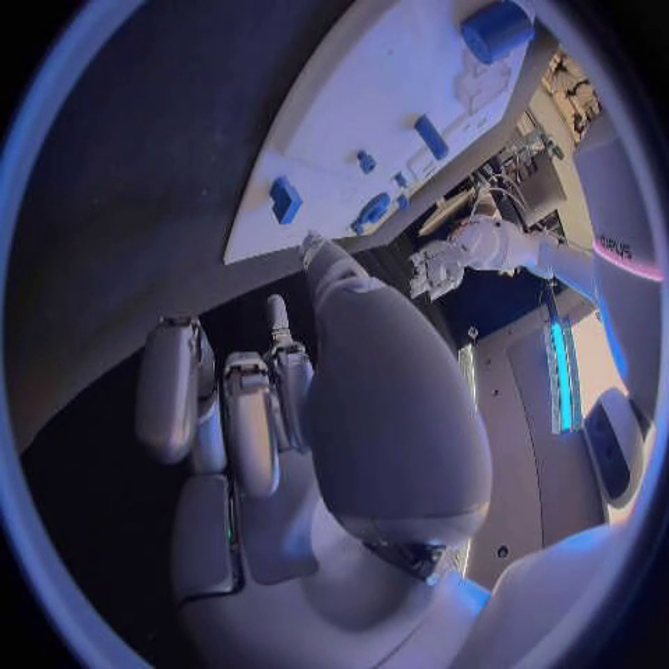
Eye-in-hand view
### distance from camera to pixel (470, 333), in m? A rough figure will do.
2.55 meters.

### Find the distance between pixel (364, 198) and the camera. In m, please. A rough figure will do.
0.25 meters.

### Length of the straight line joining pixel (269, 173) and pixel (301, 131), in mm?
42 millimeters.

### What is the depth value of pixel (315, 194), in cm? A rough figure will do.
18 centimeters.

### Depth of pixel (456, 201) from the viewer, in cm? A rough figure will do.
123 centimeters.

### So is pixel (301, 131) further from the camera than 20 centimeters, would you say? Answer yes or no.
No.

